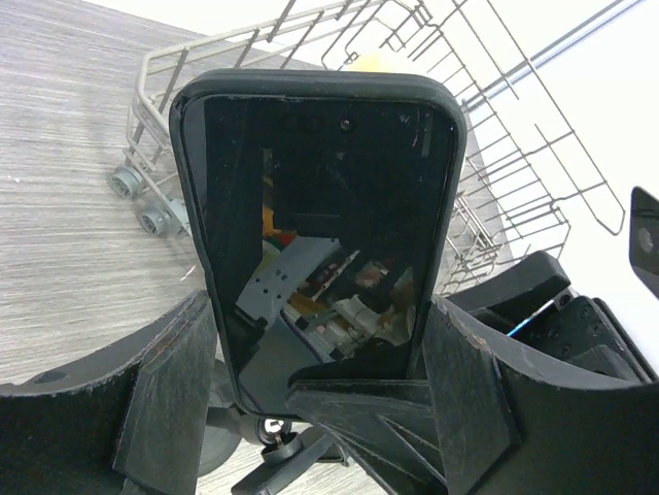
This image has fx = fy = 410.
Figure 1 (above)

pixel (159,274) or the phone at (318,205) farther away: pixel (159,274)
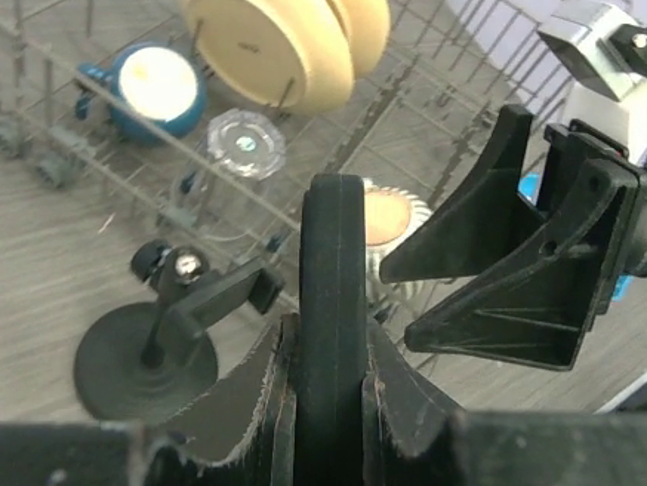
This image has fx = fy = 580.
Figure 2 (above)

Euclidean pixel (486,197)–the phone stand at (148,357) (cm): 28.3
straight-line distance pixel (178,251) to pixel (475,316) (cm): 17.5
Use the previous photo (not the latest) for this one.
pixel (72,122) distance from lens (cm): 41.0
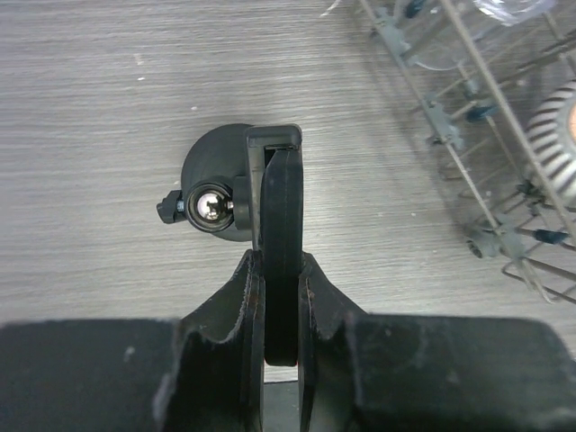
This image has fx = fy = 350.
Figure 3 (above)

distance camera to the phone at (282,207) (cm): 11.3
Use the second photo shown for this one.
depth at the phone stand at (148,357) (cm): 45.0
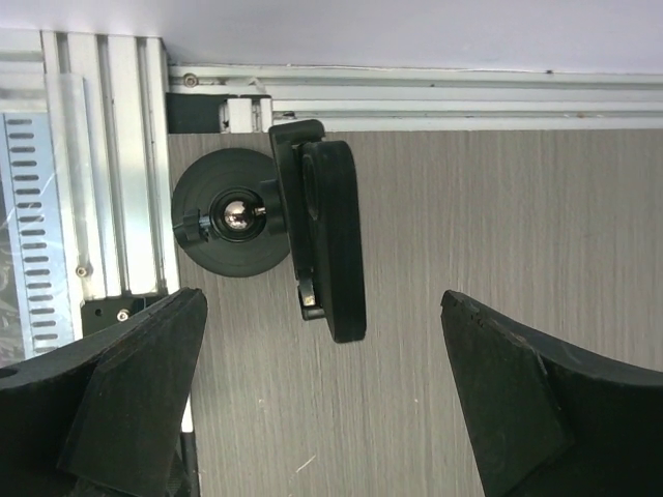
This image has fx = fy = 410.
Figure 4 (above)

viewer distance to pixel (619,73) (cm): 46.9
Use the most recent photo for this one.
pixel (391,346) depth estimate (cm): 40.1
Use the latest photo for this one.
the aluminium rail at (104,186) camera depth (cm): 33.7
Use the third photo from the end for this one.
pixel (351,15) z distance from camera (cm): 56.0
